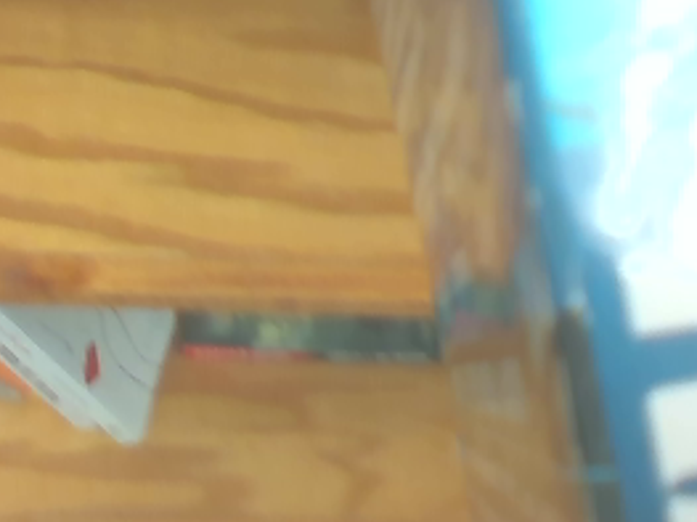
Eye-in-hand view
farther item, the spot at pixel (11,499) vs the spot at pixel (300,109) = the spot at pixel (11,499)
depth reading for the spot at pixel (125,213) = 681 millimeters
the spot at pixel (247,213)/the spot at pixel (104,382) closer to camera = the spot at pixel (247,213)
